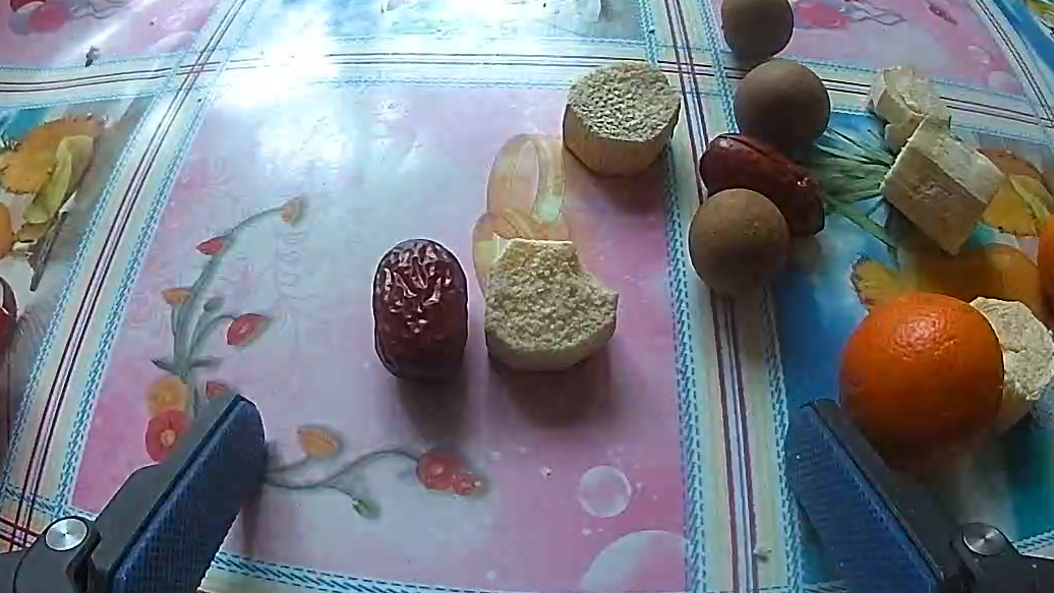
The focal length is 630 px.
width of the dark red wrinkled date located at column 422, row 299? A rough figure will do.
18 mm.

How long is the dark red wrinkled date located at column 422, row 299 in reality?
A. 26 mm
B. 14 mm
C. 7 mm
A

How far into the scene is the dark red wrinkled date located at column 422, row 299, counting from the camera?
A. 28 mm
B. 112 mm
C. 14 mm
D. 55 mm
B

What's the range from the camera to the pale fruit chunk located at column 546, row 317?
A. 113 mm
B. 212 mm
A

